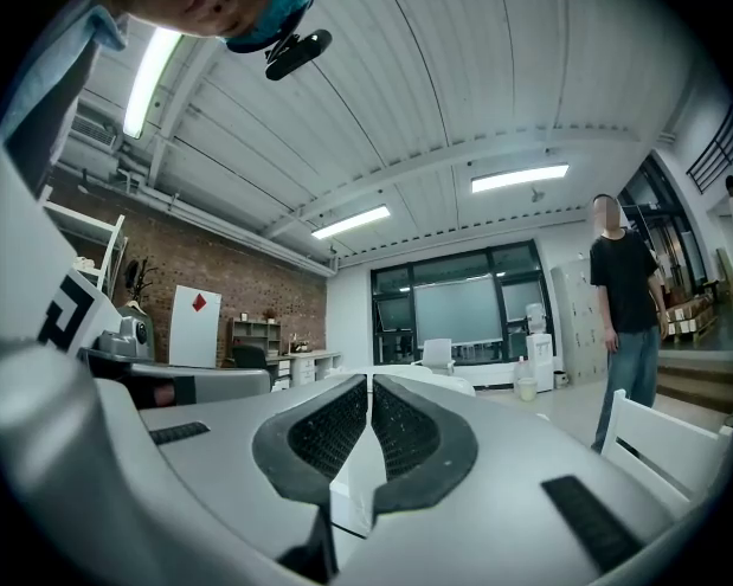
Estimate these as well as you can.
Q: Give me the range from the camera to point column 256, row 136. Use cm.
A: 123.1
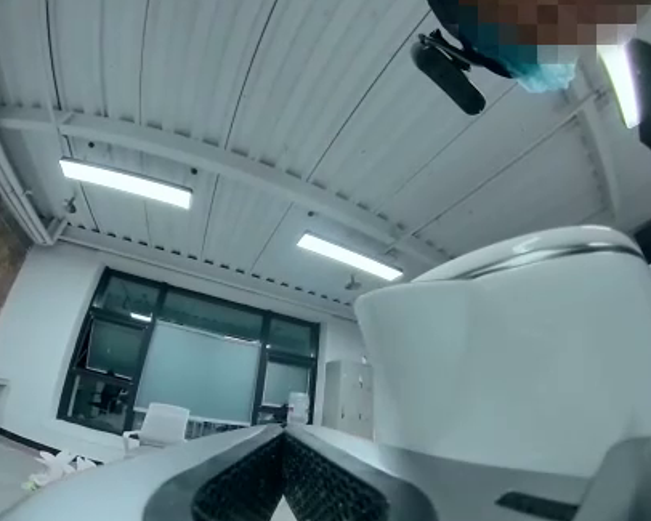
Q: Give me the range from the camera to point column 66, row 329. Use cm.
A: 180.9
